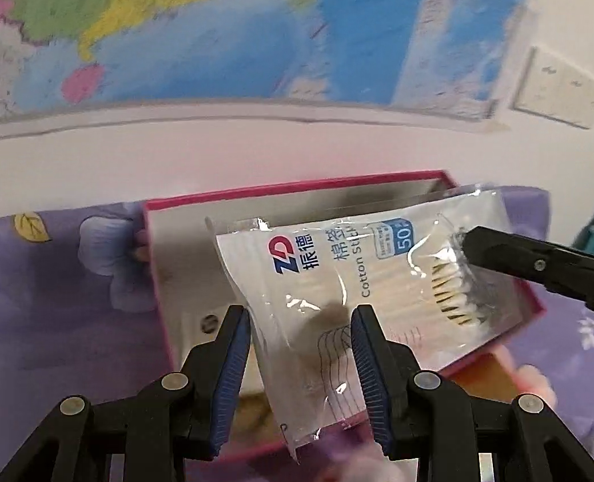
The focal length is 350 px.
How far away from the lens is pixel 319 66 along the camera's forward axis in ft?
0.84

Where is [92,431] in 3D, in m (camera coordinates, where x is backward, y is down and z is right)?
(-0.062, 0.044, -0.046)

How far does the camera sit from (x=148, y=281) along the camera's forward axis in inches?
12.12

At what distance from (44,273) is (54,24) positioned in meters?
0.21

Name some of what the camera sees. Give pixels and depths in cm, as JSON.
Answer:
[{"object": "white wall socket", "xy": [561, 87], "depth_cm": 33.1}]

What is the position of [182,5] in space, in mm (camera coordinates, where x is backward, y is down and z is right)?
(-192, -159, -80)

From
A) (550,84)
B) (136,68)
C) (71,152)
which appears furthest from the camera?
(550,84)

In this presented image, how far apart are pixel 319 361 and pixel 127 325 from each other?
20.5 cm

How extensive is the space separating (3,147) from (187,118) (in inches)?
6.40

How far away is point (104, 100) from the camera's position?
21.8 cm

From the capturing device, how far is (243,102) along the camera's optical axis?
0.852ft

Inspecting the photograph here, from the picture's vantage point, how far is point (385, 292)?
14.8 centimetres

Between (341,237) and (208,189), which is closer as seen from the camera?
(341,237)

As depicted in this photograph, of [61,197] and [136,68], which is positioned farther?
[61,197]

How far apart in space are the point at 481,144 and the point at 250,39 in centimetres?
29.9

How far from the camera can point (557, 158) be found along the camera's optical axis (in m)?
0.44

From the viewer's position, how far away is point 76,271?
273 mm

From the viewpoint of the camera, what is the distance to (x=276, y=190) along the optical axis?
258 millimetres
